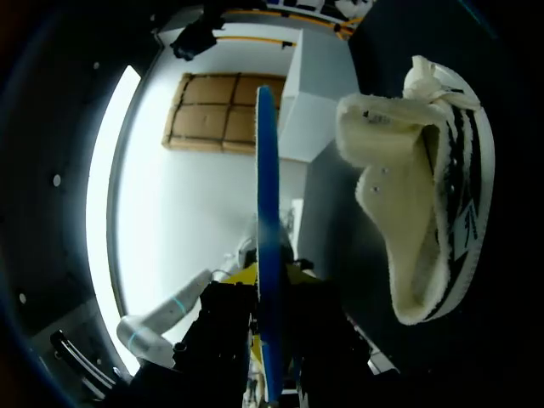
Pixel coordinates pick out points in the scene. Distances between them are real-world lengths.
**If I drew a straight line from point x=216, y=175 to point x=136, y=280, how long would it be?**
147 cm

**Compute the depth of point x=216, y=175 in camera coordinates.**
149 cm

**Tell me how far into the scene point x=229, y=120 sits, measured from the camera.**
138 cm

**Compute the depth of point x=399, y=280 in camera coordinates.**
12 cm

**Checking: how far is point x=396, y=300 from my camera right now?**
12 cm

**Using depth, how far is point x=396, y=300 from point x=141, y=205?**
192 cm

**Checking: how far is point x=399, y=280 from point x=389, y=108?**
14 cm

**How far away from the viewer does point x=136, y=280 sit?**
141 cm

